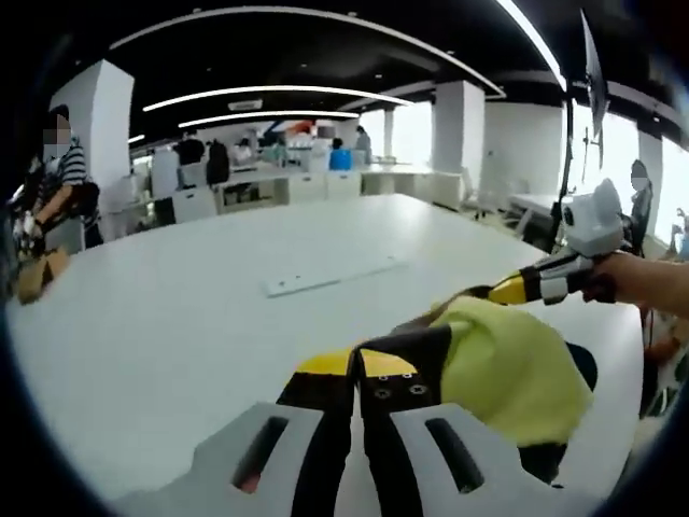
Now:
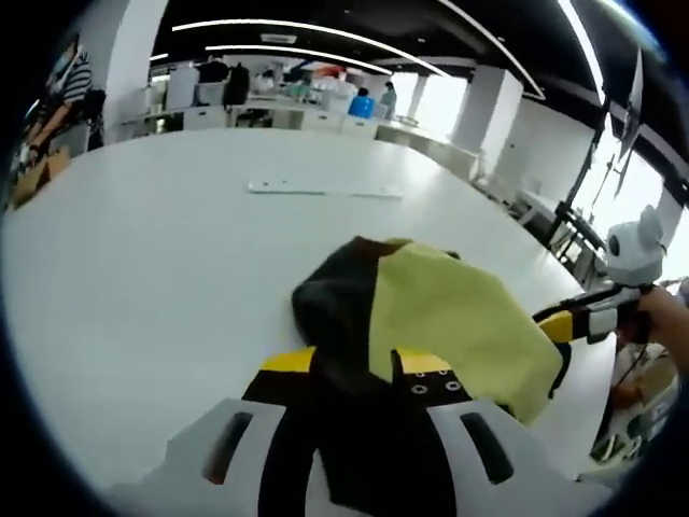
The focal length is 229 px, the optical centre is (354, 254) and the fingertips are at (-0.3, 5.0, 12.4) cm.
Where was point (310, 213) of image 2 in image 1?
[331, 308]
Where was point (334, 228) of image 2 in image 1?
[356, 316]
